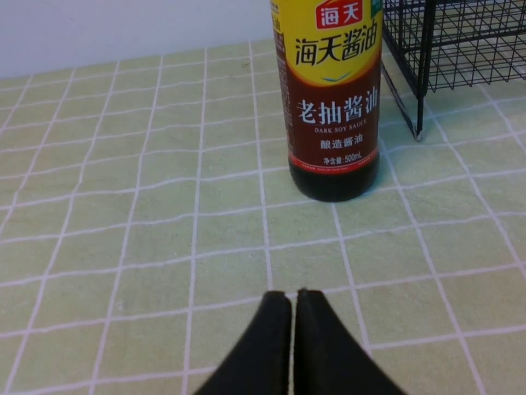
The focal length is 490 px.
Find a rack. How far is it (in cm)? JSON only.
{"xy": [427, 32], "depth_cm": 32.5}
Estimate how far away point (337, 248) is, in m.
0.310
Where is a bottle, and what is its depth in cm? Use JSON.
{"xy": [327, 29], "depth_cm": 25.6}
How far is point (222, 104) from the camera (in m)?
0.458
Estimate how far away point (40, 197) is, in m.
0.383
